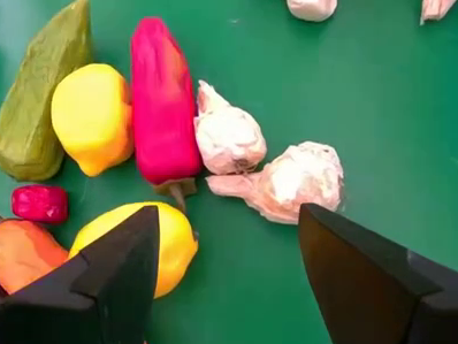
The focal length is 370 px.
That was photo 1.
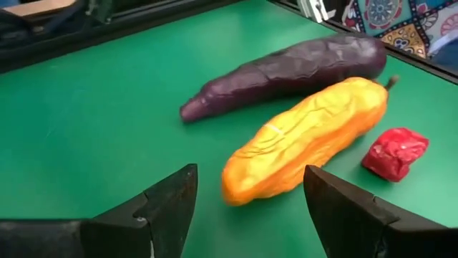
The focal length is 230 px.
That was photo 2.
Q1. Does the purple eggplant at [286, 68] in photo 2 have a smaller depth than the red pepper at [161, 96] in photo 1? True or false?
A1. True

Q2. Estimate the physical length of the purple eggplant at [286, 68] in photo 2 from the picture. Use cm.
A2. 14.5 centimetres

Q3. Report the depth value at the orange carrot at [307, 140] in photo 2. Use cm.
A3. 12.3 centimetres

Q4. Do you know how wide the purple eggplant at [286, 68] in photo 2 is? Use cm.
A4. 3.2 centimetres

